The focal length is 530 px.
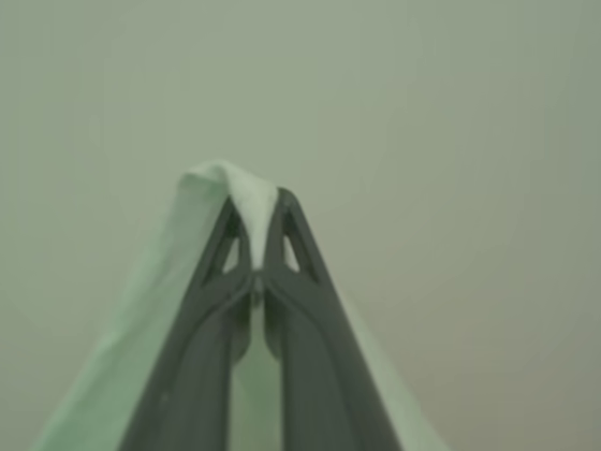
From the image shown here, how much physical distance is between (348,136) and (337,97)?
29mm

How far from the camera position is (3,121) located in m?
0.292

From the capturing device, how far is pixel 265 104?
339 mm

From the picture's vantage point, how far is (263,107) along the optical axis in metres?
0.340

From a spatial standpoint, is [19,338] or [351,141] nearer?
[19,338]

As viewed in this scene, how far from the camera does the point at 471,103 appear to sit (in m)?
0.379

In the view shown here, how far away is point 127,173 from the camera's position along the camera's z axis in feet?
1.066

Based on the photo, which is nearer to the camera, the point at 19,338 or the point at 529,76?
the point at 19,338

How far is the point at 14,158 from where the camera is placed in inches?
11.67

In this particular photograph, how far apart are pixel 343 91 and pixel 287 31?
56 millimetres

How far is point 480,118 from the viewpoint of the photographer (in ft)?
1.268

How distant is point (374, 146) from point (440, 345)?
0.203 meters

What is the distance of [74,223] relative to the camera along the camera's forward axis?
31.7 cm

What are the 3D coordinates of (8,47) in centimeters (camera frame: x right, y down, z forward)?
(-17.4, -10.6, 28.8)

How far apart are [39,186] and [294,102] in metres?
0.171

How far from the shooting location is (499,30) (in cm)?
36.5

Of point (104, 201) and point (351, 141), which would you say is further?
point (351, 141)

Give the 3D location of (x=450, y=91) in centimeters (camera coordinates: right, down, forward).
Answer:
(10.6, -9.5, 37.2)

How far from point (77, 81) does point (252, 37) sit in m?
0.113

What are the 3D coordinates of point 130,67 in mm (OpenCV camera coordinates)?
(-105, -98, 309)

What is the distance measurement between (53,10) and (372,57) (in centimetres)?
20.6
